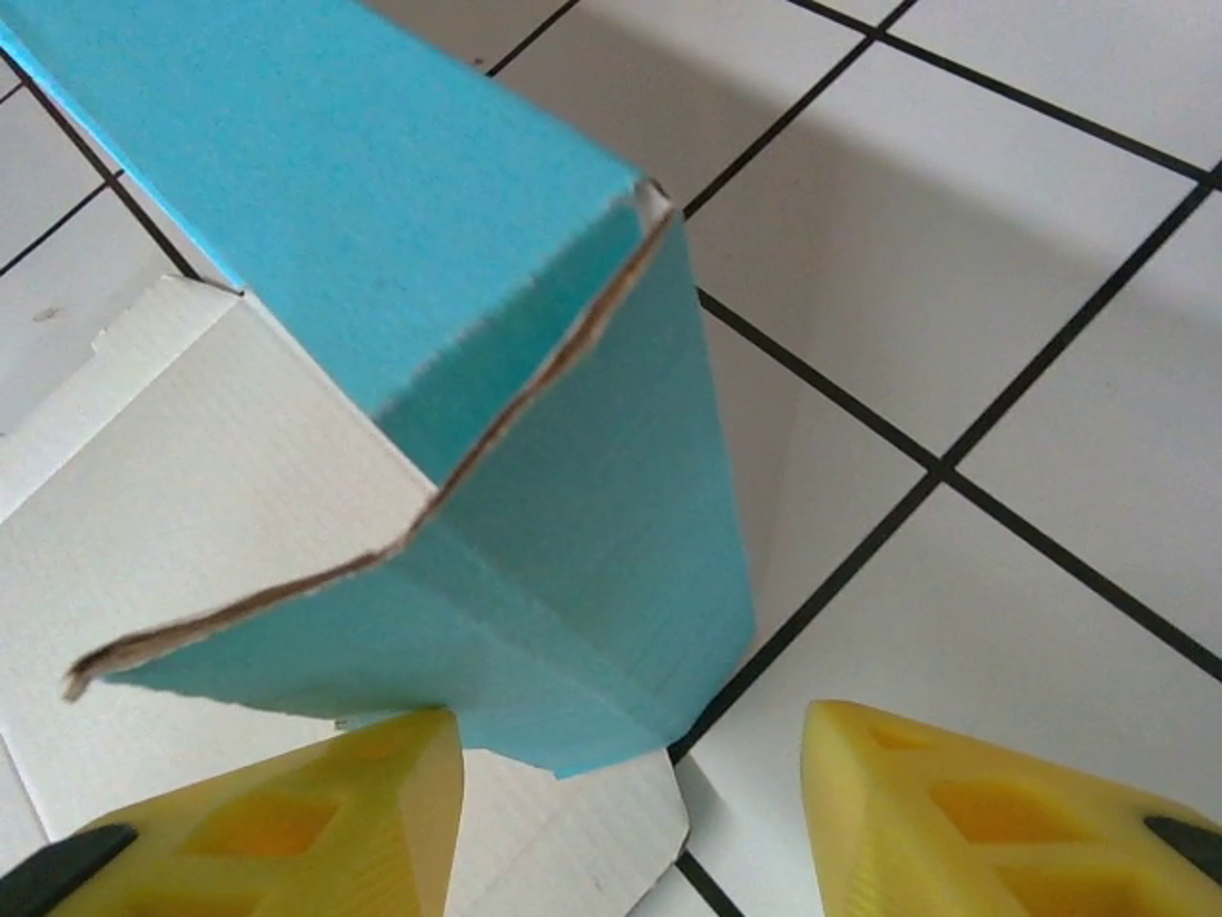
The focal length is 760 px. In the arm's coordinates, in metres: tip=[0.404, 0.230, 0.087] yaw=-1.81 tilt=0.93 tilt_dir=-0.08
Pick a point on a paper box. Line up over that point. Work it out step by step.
Paper box: at (482, 276)
Going straight down, the gripper lands at: (698, 781)
Gap right in the image: about 0.002 m
Gap up in the image: about 0.026 m
Image right, in the arm's axes = (cos(yaw), sin(yaw)) = (cos(-1.81), sin(-1.81)) = (-0.237, -0.972)
Image up, in the arm's axes = (-sin(yaw), cos(yaw)) = (0.972, -0.237)
Move = gap right * image right + gap up * image up = 0.002 * (-0.237, -0.972) + 0.026 * (0.972, -0.237) = (0.025, -0.008) m
Goal = tip + move = (0.404, 0.230) + (0.025, -0.008) = (0.429, 0.222) m
Length of the move = sqrt(0.025^2 + (-0.008)^2) = 0.026 m
Lined up already (within 0.02 m)? 0.026 >= 0.02, so no
